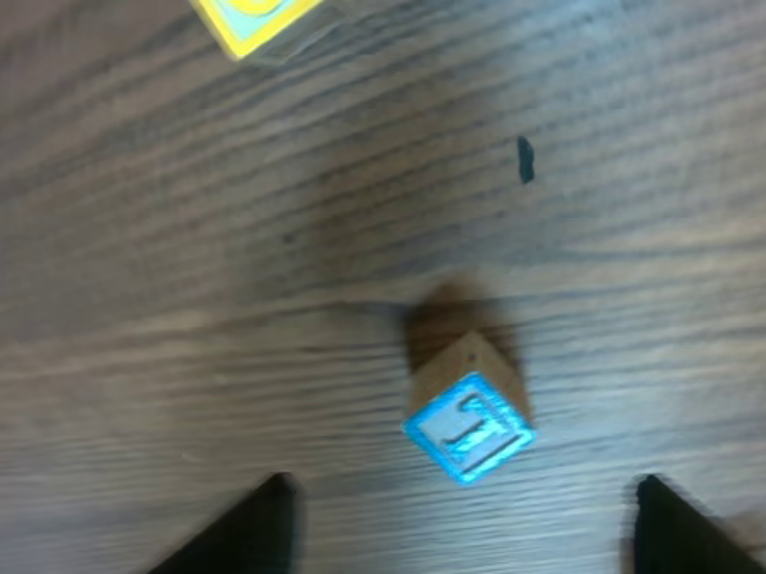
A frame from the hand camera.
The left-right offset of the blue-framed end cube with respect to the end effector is 0.005 meters to the right.
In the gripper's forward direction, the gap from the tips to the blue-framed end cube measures 0.060 meters.
